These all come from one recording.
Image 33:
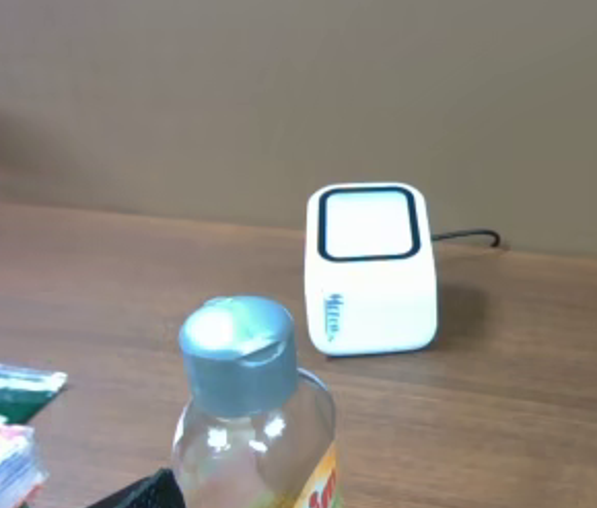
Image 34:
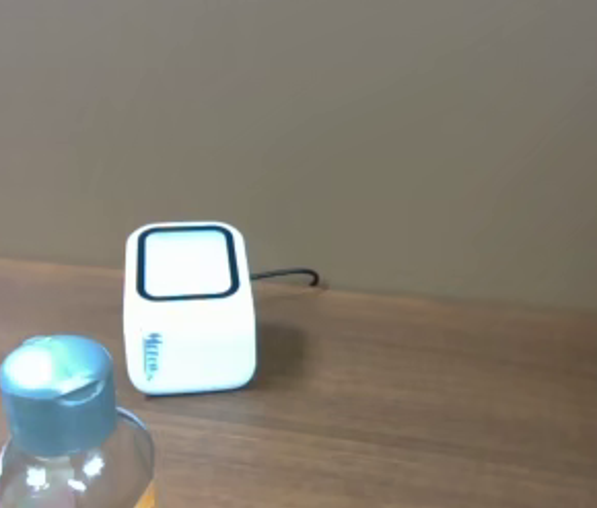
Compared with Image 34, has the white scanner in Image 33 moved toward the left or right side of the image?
Right
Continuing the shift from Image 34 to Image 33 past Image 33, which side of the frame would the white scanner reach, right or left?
Right
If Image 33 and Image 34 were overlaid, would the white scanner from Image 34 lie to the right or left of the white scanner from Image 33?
Left
